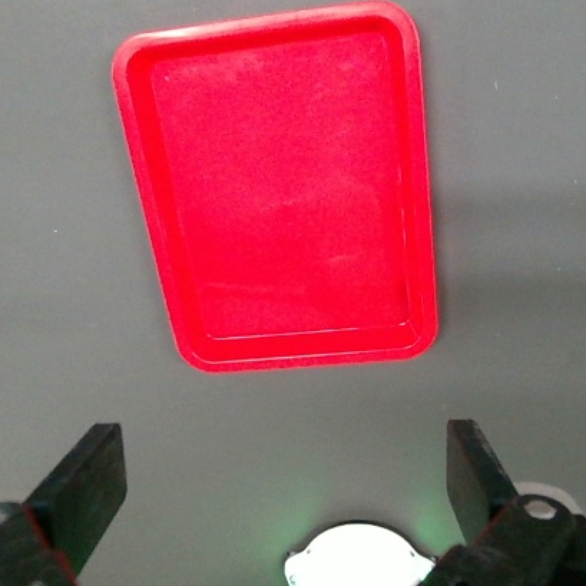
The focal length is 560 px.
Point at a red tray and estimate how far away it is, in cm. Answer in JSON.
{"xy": [275, 128], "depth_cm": 51.1}
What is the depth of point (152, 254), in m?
0.563
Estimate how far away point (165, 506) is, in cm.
67.3
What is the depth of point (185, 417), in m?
0.627
